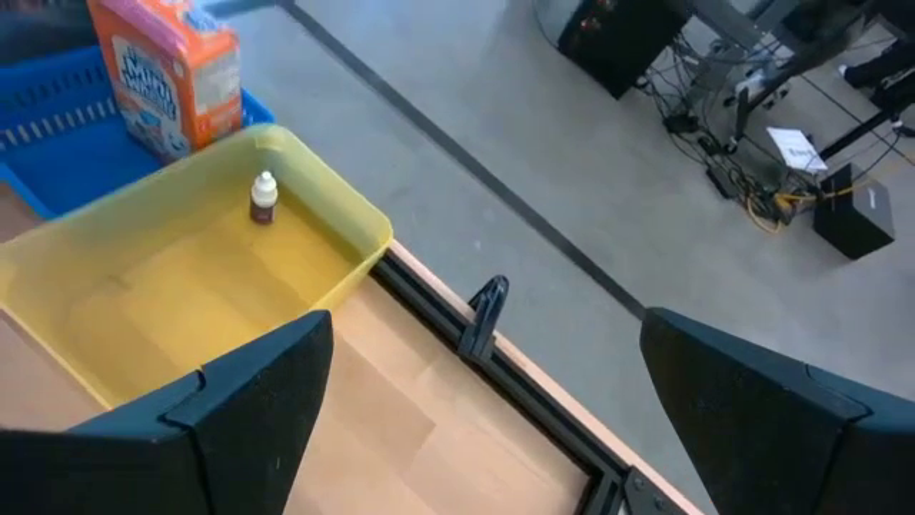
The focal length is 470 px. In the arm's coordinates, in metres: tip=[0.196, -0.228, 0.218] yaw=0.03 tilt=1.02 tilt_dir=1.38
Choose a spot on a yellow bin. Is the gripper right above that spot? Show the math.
Yellow bin: at (86, 271)
Spot straight below the gripper: (345, 488)
Offset right in the picture ≈ -0.171 m
Offset up in the picture ≈ 0.102 m
Picture right, in the arm's axes = (cos(yaw), sin(yaw)) = (cos(0.03), sin(0.03)) = (1.000, 0.030)
Picture up, in the arm's axes = (-sin(yaw), cos(yaw)) = (-0.030, 1.000)
Move = offset right * picture right + offset up * picture up = -0.171 * (1.000, 0.030) + 0.102 * (-0.030, 1.000) = (-0.174, 0.097) m
Target = tip + move = (0.196, -0.228) + (-0.174, 0.097) = (0.022, -0.131) m
Length of the move = sqrt((-0.174)^2 + 0.097^2) = 0.199 m
Lined up (within 0.02 m)? 0.199 >= 0.02, so no
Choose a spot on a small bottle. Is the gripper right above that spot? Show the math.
Small bottle: at (263, 199)
Spot straight below the gripper: (345, 488)
Offset right in the picture ≈ -0.088 m
Offset up in the picture ≈ 0.174 m
Picture right, in the arm's axes = (cos(yaw), sin(yaw)) = (cos(0.03), sin(0.03)) = (1.000, 0.030)
Picture up, in the arm's axes = (-sin(yaw), cos(yaw)) = (-0.030, 1.000)
Move = offset right * picture right + offset up * picture up = -0.088 * (1.000, 0.030) + 0.174 * (-0.030, 1.000) = (-0.093, 0.171) m
Target = tip + move = (0.196, -0.228) + (-0.093, 0.171) = (0.103, -0.057) m
Length of the move = sqrt((-0.093)^2 + 0.171^2) = 0.195 m
Lined up (within 0.02 m)? 0.195 >= 0.02, so no
